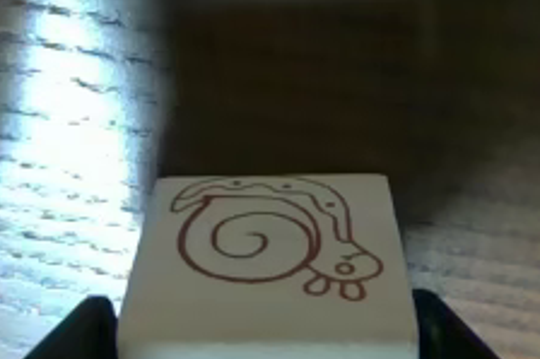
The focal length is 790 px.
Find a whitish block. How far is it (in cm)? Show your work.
Position in the image: (266, 321)
Opposite edges: (119, 343), (415, 343)
Size in the image = 415 - 119 = 296 px
Real size ≈ 2.9 cm
Depth = focal length * real size / size in the image = 790 * 2.9 / 296 = 7.7 cm
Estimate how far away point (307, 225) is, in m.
0.090
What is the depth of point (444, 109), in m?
0.097
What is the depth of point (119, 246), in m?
0.108
